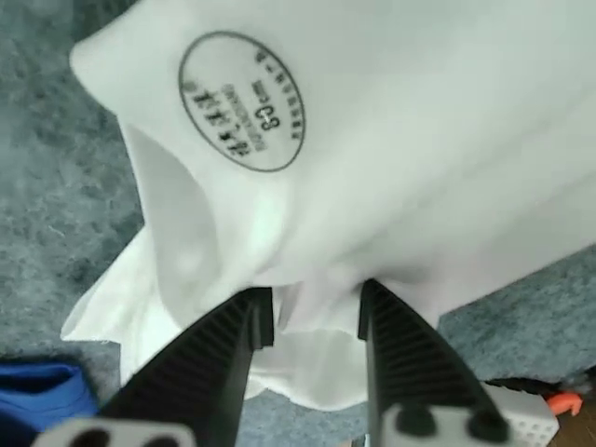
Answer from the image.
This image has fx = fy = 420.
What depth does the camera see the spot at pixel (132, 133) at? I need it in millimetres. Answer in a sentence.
The spot at pixel (132, 133) has a depth from the camera of 97 mm.
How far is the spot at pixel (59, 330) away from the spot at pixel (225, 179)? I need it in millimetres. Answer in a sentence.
Taking depth into account, the spot at pixel (59, 330) and the spot at pixel (225, 179) are 89 mm apart.
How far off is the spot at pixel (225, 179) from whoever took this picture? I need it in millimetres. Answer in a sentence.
Looking through the camera, the spot at pixel (225, 179) is about 102 mm away.
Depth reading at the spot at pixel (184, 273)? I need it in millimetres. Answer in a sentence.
The spot at pixel (184, 273) is at a depth of 119 mm.
